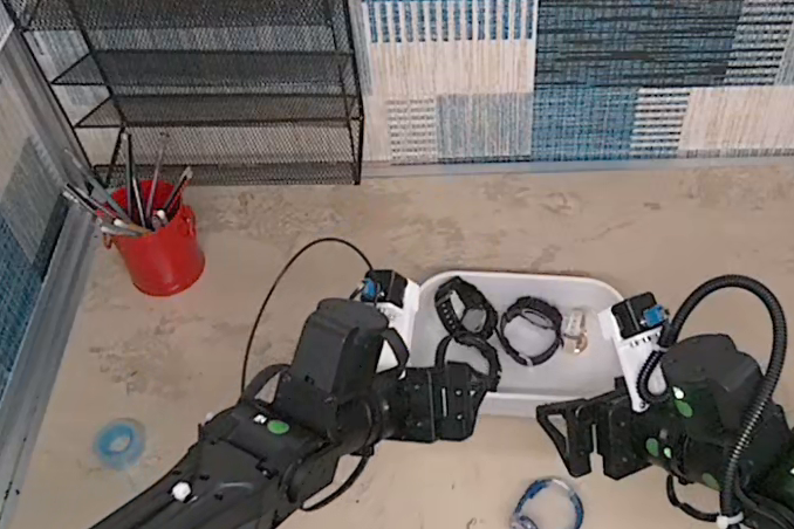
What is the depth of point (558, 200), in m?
1.20
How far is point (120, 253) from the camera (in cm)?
106.2
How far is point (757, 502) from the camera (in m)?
0.62
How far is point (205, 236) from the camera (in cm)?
116.7
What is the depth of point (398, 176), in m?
1.25
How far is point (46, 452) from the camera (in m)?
0.98
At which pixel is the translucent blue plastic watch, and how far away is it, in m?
(548, 515), 0.920 m
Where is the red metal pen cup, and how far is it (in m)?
(165, 258), 1.102 m
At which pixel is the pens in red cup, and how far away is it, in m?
(138, 215), 1.070 m
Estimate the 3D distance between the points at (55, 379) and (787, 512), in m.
0.83
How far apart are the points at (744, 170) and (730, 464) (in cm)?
69.3
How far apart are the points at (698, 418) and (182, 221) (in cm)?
66.5
